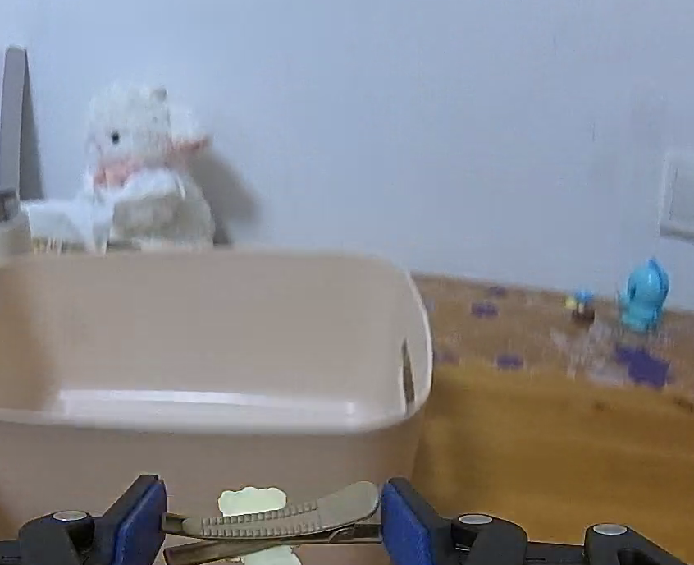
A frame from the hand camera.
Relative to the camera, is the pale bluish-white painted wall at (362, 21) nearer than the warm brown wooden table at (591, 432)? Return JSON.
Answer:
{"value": false}
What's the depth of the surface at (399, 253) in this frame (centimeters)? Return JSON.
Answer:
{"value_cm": 70.4}
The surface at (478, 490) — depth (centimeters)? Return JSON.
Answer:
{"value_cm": 36.6}
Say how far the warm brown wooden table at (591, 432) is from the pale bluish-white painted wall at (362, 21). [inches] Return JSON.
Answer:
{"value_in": 18.2}
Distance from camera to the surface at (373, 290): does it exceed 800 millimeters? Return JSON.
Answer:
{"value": false}
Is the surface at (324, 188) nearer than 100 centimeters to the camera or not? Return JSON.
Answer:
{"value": true}
